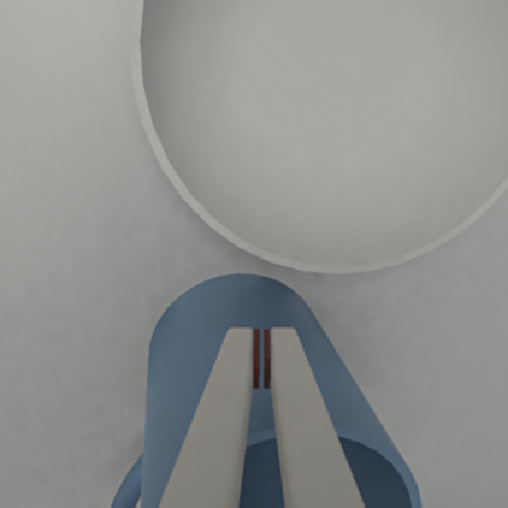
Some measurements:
forward gripper travel left to the mug	0.9 inches.
the mug lateral offset from the jaws	Left 1.0 inches.
alignment offset from the tool axis to the spot at (23,465)	Left 4.4 inches; down 3.9 inches.
Vertical gripper aim correction toward the mug (wrist cam)	Down.
left/right shift for the spot at (397,498)	Right 1.7 inches.
the spot at (86,282) distance (gripper tips)	4.2 inches.
depth at the spot at (23,465)	9.0 inches.
